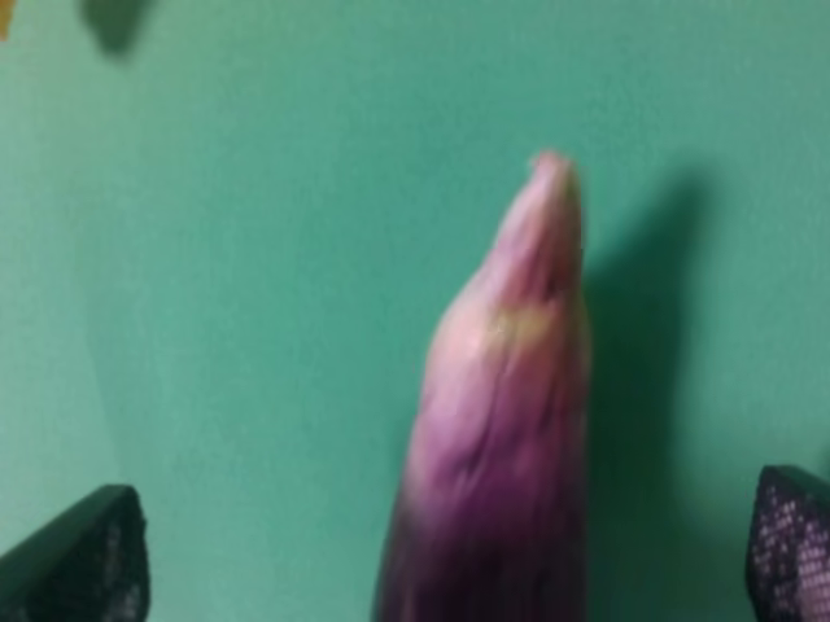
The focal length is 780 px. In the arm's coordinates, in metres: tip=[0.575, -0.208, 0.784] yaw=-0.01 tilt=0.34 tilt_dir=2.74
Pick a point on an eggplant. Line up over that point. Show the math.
Eggplant: at (485, 544)
Spot straight below the gripper: (442, 518)
Gap right in the image: about 0.007 m
Gap up in the image: about -0.001 m
Image right, in the arm's axes = (cos(yaw), sin(yaw)) = (cos(-0.01), sin(-0.01)) = (1.000, -0.010)
Image up, in the arm's axes = (-sin(yaw), cos(yaw)) = (0.010, 1.000)
Move = gap right * image right + gap up * image up = 0.007 * (1.000, -0.010) + (-0.001) * (0.010, 1.000) = (0.007, -0.001) m
Target = tip + move = (0.575, -0.208) + (0.007, -0.001) = (0.582, -0.209) m
Distance to move = sqrt(0.007^2 + (-0.001)^2) = 0.007 m
Lined up to begin with (within 0.02 m)? 0.007 < 0.02, so yes
